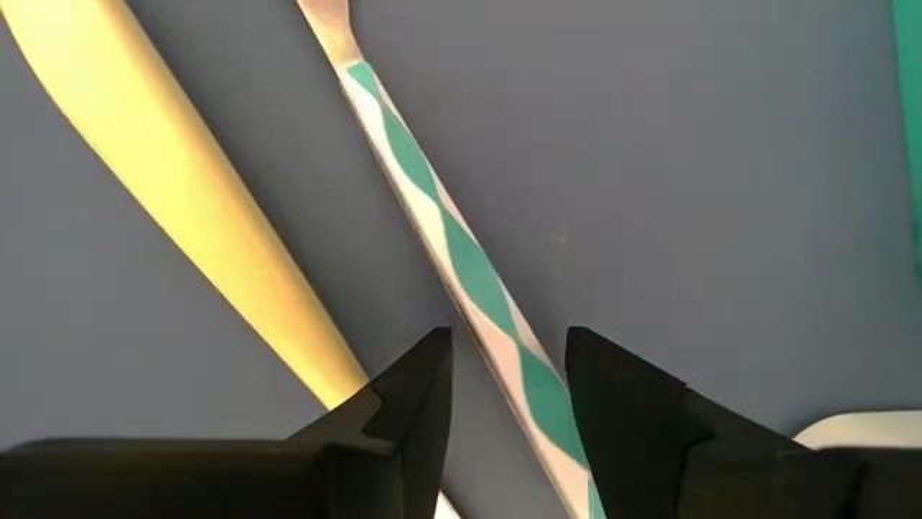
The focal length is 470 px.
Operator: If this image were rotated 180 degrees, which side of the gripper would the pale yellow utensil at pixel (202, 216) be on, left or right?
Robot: Right
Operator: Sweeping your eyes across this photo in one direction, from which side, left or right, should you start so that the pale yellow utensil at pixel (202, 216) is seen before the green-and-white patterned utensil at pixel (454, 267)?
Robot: Left
